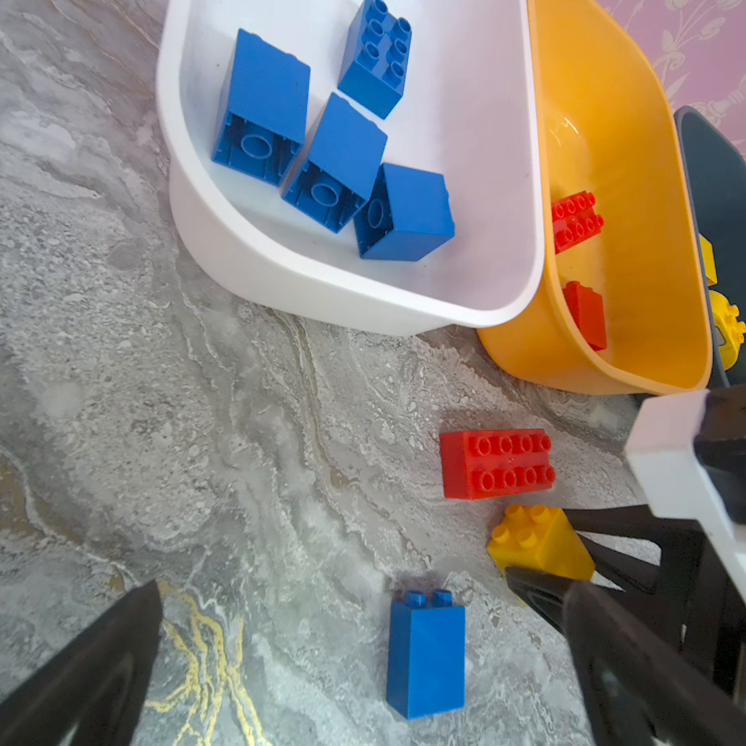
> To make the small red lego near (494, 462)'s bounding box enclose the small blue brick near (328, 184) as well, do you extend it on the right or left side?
left
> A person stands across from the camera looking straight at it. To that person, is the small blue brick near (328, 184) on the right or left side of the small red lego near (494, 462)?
right
